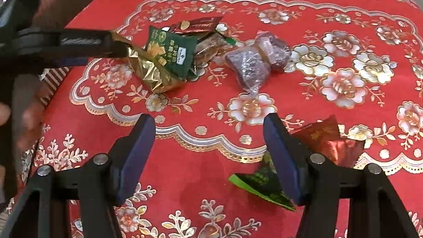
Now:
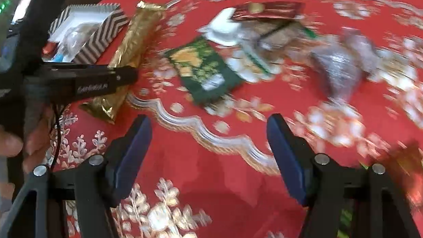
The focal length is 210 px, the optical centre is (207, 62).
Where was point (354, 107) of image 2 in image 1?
[267, 94]
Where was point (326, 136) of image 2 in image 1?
[243, 119]
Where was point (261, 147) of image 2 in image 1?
[191, 132]
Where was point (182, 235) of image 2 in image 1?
[135, 208]
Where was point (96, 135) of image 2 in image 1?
[66, 137]
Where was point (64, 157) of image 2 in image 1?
[41, 160]
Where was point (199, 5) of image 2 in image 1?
[144, 27]
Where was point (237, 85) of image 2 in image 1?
[171, 86]
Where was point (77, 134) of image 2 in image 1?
[50, 140]
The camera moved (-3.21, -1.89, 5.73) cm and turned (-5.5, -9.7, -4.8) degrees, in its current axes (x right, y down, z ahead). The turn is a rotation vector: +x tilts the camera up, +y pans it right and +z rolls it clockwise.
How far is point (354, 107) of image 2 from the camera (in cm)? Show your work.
Match in image 1: (267, 94)
Lens distortion: too large to triangulate
Estimated depth ≈ 15.6 cm
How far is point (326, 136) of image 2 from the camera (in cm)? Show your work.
Match in image 1: (243, 119)
Lens distortion: too large to triangulate
Estimated depth ≈ 15.0 cm
